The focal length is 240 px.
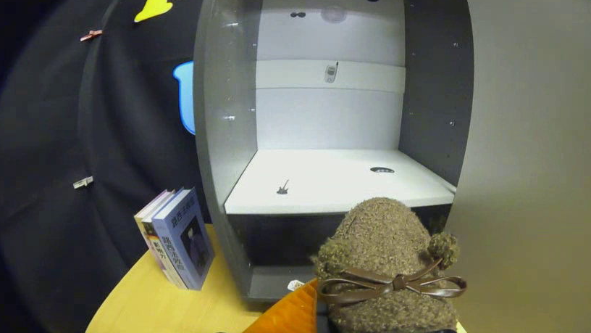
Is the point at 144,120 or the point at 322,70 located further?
the point at 144,120

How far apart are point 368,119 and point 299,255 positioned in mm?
376

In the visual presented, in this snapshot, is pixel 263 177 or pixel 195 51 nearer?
pixel 195 51

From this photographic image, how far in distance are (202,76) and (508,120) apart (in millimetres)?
345

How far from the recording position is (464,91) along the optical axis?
27.2cm

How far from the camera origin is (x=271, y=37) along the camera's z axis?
1.518ft

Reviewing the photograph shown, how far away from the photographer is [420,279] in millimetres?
94

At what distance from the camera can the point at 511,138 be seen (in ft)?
0.603

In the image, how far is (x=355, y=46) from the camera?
465 mm

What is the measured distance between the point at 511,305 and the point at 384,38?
24.85 inches

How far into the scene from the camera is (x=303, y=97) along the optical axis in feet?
1.684

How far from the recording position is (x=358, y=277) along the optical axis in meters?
0.103

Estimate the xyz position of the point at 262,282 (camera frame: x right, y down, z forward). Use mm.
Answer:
(-65, 228, 366)

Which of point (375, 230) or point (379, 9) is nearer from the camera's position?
point (375, 230)

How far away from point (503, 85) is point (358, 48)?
0.360 metres

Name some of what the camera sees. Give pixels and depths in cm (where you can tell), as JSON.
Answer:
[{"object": "glossy ribbon bow", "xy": [392, 285], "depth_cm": 9.3}, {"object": "yellow tabletop", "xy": [169, 330]}, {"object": "grey shoe cabinet", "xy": [329, 178], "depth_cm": 37.2}, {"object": "open cabinet", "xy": [329, 91], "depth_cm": 50.6}]

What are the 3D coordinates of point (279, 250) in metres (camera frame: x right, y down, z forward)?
(-0.036, 0.193, 0.453)

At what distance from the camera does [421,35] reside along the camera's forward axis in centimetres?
37.0
